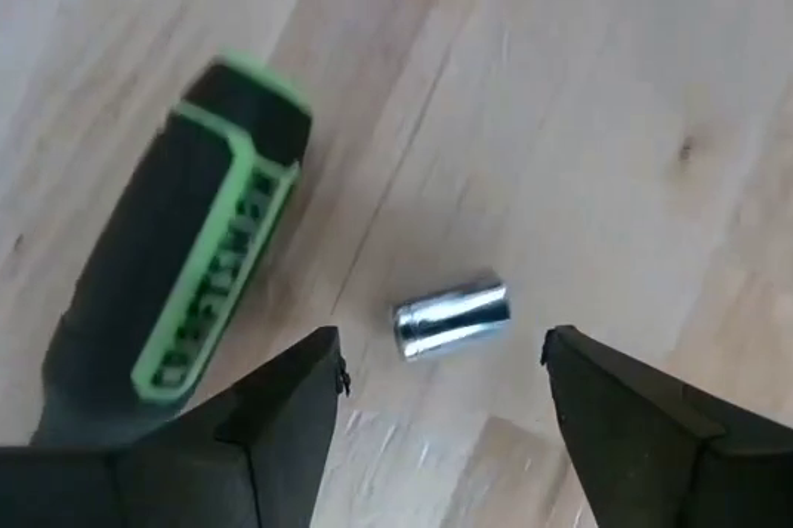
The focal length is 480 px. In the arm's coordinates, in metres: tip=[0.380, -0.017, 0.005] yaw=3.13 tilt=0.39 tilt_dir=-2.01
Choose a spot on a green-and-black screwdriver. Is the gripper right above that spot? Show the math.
Green-and-black screwdriver: at (181, 315)
Going straight down, the gripper lands at: (436, 336)
Offset right in the image ≈ -0.054 m
Offset up in the image ≈ 0.008 m
Image right, in the arm's axes = (cos(yaw), sin(yaw)) = (cos(3.13), sin(3.13)) = (-1.000, 0.012)
Image up, in the arm's axes = (-sin(yaw), cos(yaw)) = (-0.012, -1.000)
Move = offset right × image right + offset up × image up = -0.054 × (-1.000, 0.012) + 0.008 × (-0.012, -1.000) = (0.054, -0.009) m
Target = tip + move = (0.380, -0.017) + (0.054, -0.009) = (0.434, -0.026) m
Distance to move = √(0.054² + (-0.009)²) = 0.055 m
Lined up (within 0.02 m)? 0.055 ≥ 0.02, so no
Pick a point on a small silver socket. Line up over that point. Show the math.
Small silver socket: at (449, 321)
Going straight down, the gripper lands at: (436, 336)
Offset right in the image ≈ 0.004 m
Offset up in the image ≈ 0.003 m
Image right, in the arm's axes = (cos(yaw), sin(yaw)) = (cos(3.13), sin(3.13)) = (-1.000, 0.012)
Image up, in the arm's axes = (-sin(yaw), cos(yaw)) = (-0.012, -1.000)
Move = offset right × image right + offset up × image up = 0.004 × (-1.000, 0.012) + 0.003 × (-0.012, -1.000) = (-0.004, -0.003) m
Target = tip + move = (0.380, -0.017) + (-0.004, -0.003) = (0.376, -0.020) m
Distance to move = √((-0.004)² + (-0.003)²) = 0.005 m
Lined up before the move (within 0.02 m)? 0.005 < 0.02, so yes
